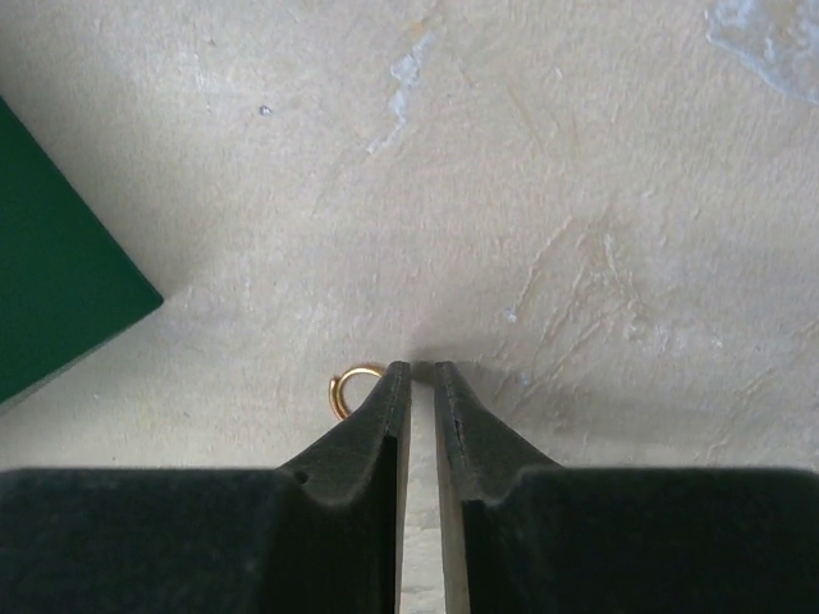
Input: Is the tiny gold earring seen at x=355, y=370 to the left of the fingers?
Output: Yes.
Input: Toward the green jewelry box seen at x=8, y=280: must the tiny gold earring seen at x=355, y=370 shift left or right in the frame?
Output: Left.
